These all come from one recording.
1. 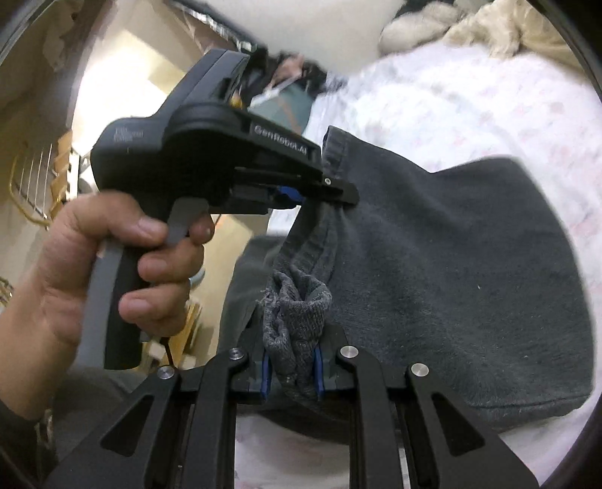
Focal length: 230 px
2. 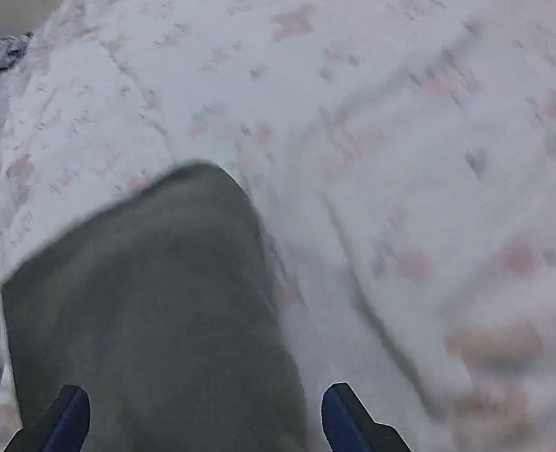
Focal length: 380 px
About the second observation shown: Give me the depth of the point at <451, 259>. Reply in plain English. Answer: Roughly 17.9 cm.
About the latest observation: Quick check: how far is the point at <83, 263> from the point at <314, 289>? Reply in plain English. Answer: Somewhere around 14.5 cm.
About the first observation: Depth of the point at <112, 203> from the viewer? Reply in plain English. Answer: I'd estimate 8.4 cm.
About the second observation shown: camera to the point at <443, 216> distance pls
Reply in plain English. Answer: The point at <443, 216> sits about 19.1 cm away.
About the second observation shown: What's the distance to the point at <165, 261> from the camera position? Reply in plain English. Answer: That's 19.7 cm.
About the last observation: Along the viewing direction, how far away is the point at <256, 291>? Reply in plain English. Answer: 19.3 cm or so.
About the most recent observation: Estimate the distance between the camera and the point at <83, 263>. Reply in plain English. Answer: It's about 21.8 cm away.
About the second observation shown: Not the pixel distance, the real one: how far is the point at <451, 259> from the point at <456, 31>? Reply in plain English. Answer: Approximately 18.4 cm.
